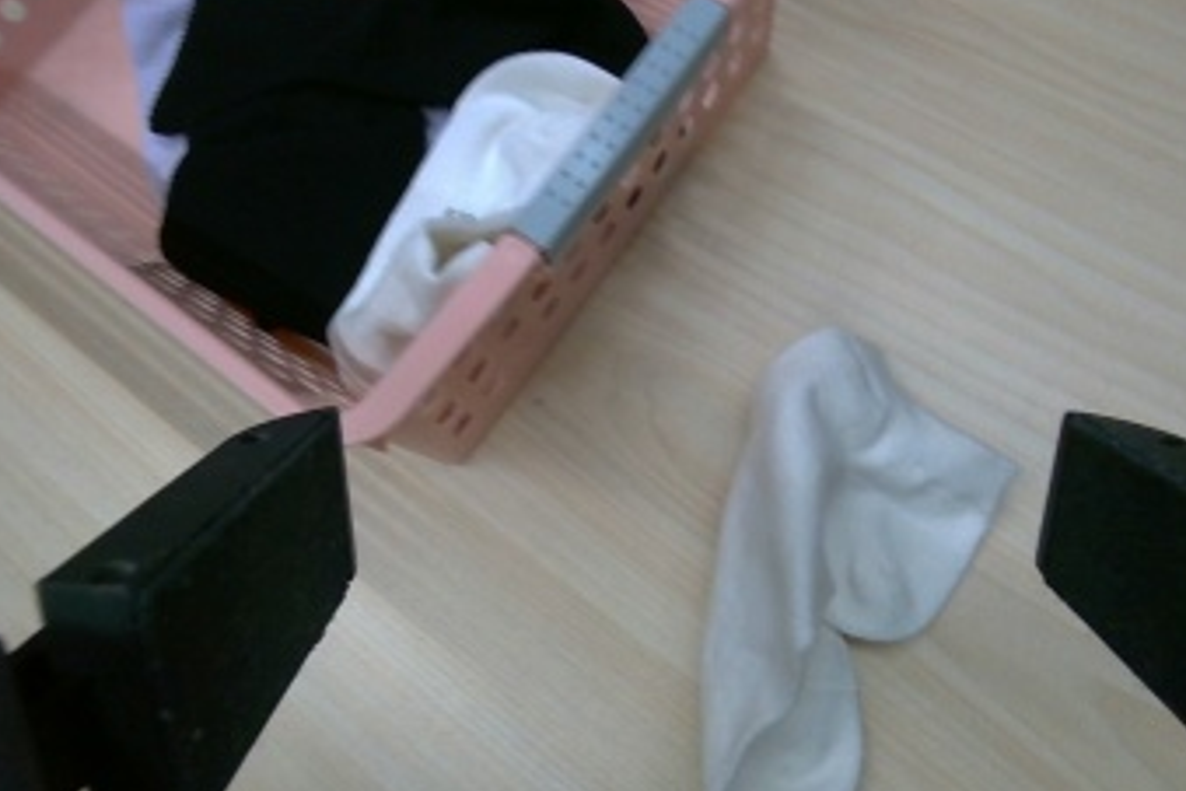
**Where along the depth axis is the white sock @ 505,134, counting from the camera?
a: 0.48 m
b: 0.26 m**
b

